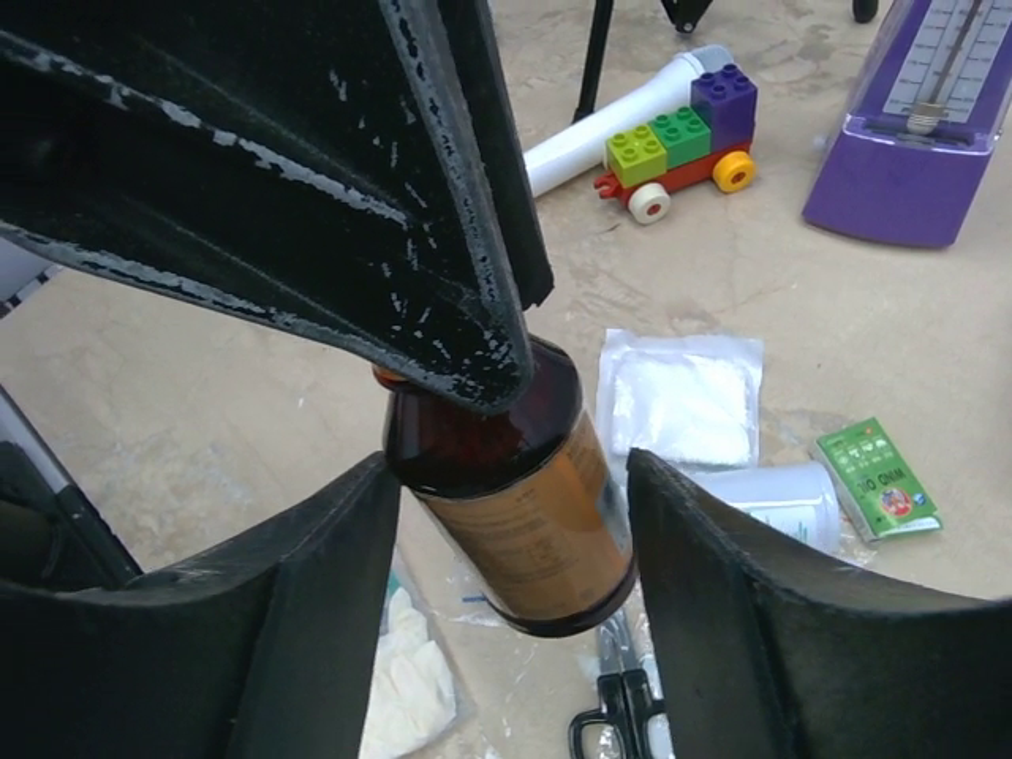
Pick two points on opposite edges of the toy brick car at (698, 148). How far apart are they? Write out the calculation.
Real size ≈ 10.3 cm
Opposite edges: (620, 202), (754, 110)
Size in the image = √((754 - 620)² + (202 - 110)²) = 163 px
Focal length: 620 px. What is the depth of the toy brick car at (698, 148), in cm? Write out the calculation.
Depth = focal length · real size / size in the image = 620 · 10.3 / 163 = 39.2 cm
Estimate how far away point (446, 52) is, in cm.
7.2
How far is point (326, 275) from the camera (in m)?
0.09
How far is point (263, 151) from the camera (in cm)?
7.7
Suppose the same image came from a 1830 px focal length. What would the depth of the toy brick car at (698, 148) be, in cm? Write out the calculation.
Depth = focal length · real size / size in the image = 1830 · 10.3 / 163 = 115.6 cm
